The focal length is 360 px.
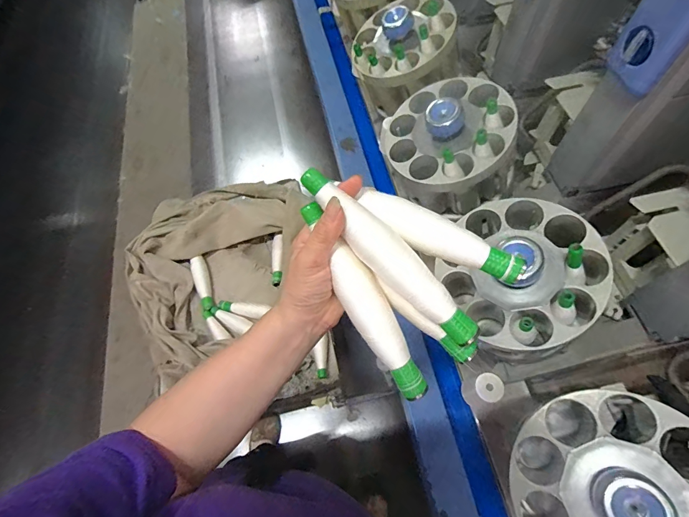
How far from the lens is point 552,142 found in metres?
0.819

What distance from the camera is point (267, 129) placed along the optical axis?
1902 mm

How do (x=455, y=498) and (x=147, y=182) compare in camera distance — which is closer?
(x=455, y=498)

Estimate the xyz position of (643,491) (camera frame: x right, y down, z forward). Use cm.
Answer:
(32.6, 25.4, 39.2)

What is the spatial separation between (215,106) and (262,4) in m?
0.959

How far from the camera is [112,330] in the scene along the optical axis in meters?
1.379

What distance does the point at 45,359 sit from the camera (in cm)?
131.3

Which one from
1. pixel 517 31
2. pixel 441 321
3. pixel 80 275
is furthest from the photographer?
pixel 80 275

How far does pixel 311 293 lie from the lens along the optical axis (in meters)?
0.317

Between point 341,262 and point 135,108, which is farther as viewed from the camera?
point 135,108

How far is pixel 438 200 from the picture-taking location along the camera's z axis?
32.49 inches

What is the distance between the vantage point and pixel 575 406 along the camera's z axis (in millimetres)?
608

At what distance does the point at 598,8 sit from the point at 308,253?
2.672 ft

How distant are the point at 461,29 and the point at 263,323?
109.4 cm

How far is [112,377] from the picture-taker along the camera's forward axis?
4.140ft

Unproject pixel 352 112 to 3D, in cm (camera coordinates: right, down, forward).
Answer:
(3.2, -60.2, 148.2)

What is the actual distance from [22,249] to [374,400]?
158.0 centimetres

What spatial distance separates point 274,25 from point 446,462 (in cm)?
251.0

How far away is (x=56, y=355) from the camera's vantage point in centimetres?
133.1

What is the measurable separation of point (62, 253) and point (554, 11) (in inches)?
75.42

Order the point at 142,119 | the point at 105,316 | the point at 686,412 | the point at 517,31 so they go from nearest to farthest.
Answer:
1. the point at 686,412
2. the point at 517,31
3. the point at 105,316
4. the point at 142,119

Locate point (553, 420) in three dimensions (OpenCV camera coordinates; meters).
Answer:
(0.363, 0.281, 0.625)

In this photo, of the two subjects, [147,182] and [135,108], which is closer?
[147,182]
